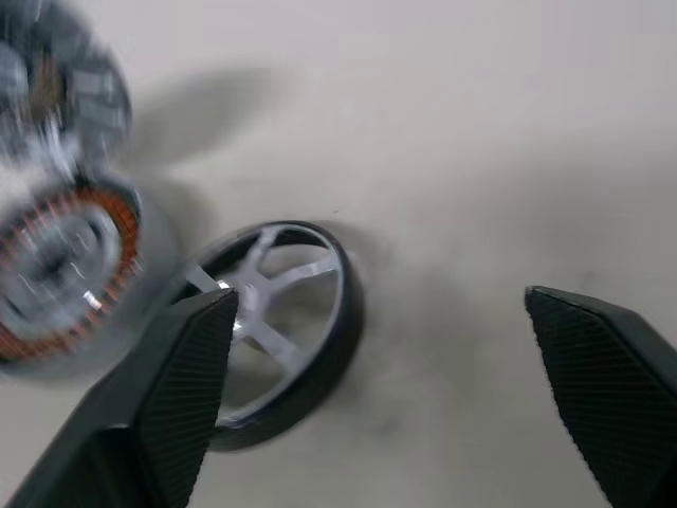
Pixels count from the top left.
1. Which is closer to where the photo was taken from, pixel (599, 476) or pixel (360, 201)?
Pixel (599, 476).
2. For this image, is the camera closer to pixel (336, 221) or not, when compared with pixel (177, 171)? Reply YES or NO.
YES.
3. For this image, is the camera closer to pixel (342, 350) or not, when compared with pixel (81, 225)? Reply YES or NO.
YES.
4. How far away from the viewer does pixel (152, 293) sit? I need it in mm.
Approx. 163mm.
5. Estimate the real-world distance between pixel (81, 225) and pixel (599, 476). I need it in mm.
Approx. 201mm.
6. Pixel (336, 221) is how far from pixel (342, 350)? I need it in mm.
Approx. 63mm.
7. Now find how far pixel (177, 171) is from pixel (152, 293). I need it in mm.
Approx. 76mm.
